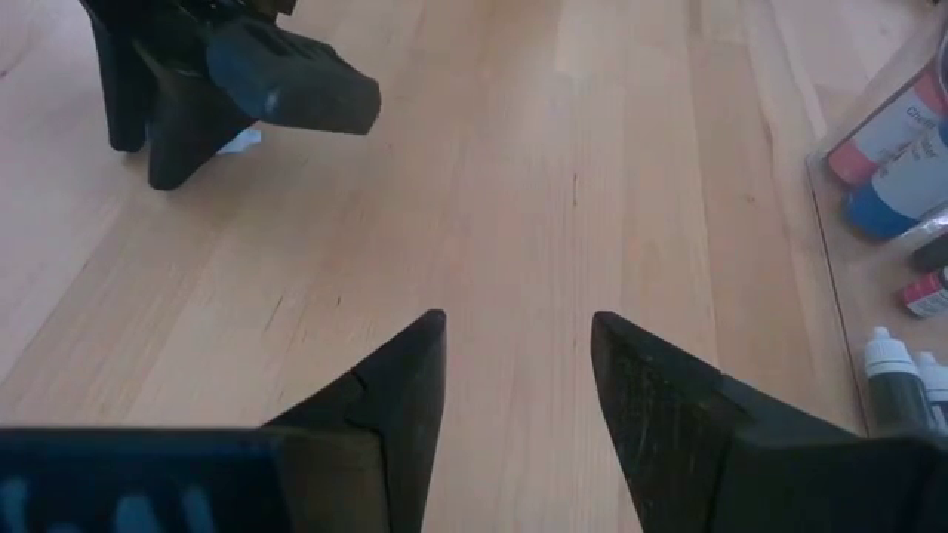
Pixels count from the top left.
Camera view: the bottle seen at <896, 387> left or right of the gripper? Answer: right
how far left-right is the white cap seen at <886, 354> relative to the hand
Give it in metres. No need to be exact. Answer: 0.17 m to the right
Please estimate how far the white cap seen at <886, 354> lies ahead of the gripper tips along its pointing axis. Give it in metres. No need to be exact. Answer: ~0.09 m
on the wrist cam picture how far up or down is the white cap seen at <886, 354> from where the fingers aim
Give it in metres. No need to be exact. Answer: 0.05 m down
